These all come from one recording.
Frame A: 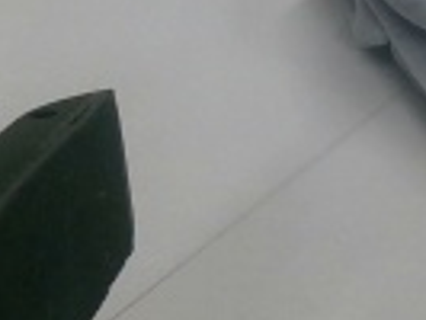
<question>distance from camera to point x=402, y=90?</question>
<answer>274 mm.</answer>
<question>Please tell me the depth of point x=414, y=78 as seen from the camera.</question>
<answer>254 mm.</answer>
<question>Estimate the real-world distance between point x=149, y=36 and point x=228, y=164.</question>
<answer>67 mm.</answer>
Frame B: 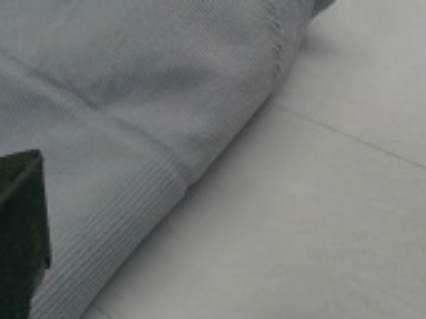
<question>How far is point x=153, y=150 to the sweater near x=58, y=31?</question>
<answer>58 mm.</answer>
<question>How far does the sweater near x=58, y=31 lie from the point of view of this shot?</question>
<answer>178 mm.</answer>
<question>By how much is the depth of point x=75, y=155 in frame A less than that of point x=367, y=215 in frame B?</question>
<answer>70 mm.</answer>
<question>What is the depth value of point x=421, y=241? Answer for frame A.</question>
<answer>232 mm.</answer>
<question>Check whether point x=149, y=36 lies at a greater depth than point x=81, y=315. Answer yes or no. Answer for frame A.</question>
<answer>Yes.</answer>
